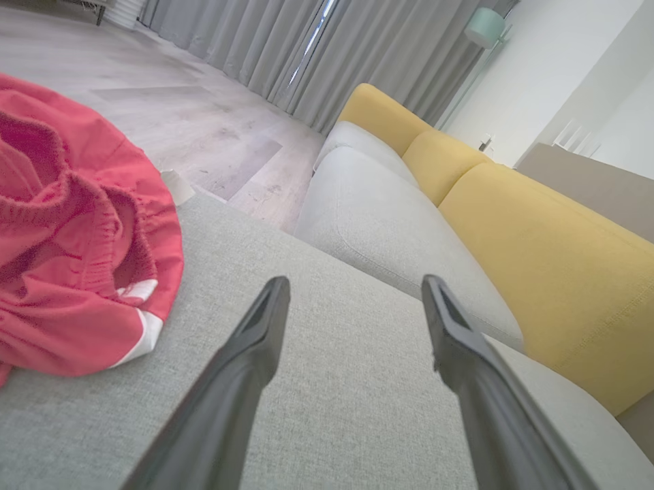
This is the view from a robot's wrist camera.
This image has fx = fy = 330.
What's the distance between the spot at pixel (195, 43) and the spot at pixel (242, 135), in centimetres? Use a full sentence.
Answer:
A string stretched from the spot at pixel (195, 43) to the spot at pixel (242, 135) would measure 195.4 cm.
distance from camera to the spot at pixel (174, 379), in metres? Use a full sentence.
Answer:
In camera coordinates, the spot at pixel (174, 379) has a depth of 0.202 m.
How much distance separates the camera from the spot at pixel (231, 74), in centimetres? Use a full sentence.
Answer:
The distance between the lens and the spot at pixel (231, 74) is 342.7 cm.
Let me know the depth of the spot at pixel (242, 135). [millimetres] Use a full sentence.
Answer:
The spot at pixel (242, 135) appears at a camera distance of 2040 mm.
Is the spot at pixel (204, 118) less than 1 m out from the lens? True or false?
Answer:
false
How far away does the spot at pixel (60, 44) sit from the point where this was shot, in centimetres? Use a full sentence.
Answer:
The z-distance from the camera to the spot at pixel (60, 44) is 170.5 cm.
